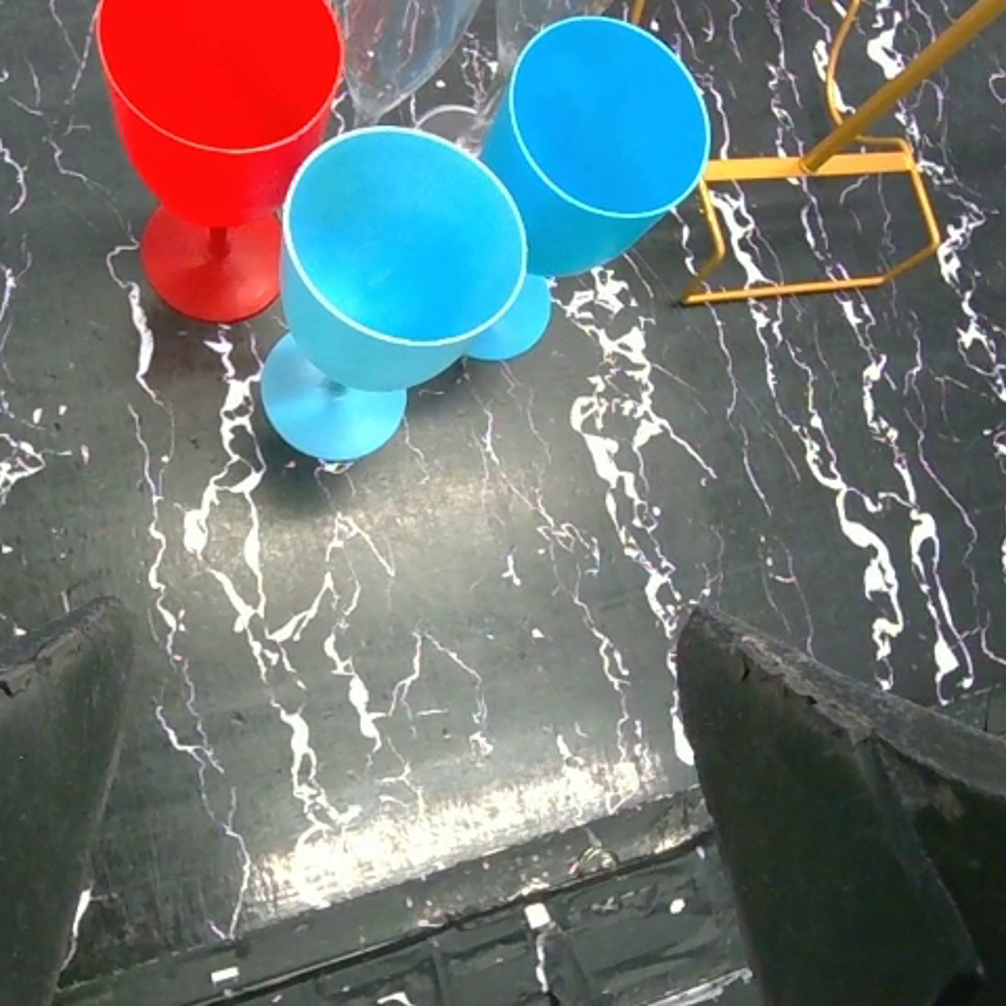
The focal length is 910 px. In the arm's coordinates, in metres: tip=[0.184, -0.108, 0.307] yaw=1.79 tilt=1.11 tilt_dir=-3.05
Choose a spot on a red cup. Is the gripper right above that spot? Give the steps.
Red cup: pixel (221, 68)
Where the gripper would land: (257, 679)
Offset right in the image ≈ -0.033 m
Offset up in the image ≈ 0.235 m
Image right, in the arm's axes = (cos(yaw), sin(yaw)) = (cos(1.79), sin(1.79)) = (-0.217, 0.976)
Image up, in the arm's axes = (-sin(yaw), cos(yaw)) = (-0.976, -0.217)
Move = offset right × image right + offset up × image up = -0.033 × (-0.217, 0.976) + 0.235 × (-0.976, -0.217) = (-0.222, -0.083) m
Target = tip + move = (0.184, -0.108) + (-0.222, -0.083) = (-0.038, -0.191) m
Length of the move = √((-0.222)² + (-0.083)²) = 0.237 m
Lined up (within 0.02 m)? 0.237 ≥ 0.02, so no
